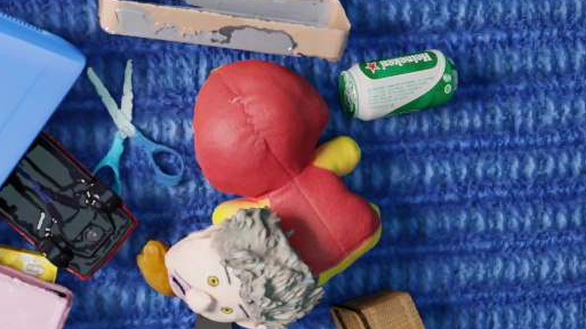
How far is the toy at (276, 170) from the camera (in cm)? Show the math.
Opposite edges: (222, 65), (323, 284)
Real span across the line of sight ≈ 21.4 cm
Span in pixels = √((323 − 222)² + (284 − 65)²) = 241 px
Focal length ≈ 1050 px
Distance = focal length × real span ÷ span in pixels = 1050 × 21.4 ÷ 241 = 93.2 cm
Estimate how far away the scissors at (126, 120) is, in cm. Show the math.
Opposite edges: (87, 67), (177, 184)
Real span across the line of sight ≈ 13.2 cm
Span in pixels = √((177 − 87)² + (184 − 67)²) = 148 px
Distance = focal length × real span ÷ span in pixels = 1050 × 13.2 ÷ 148 = 93.6 cm
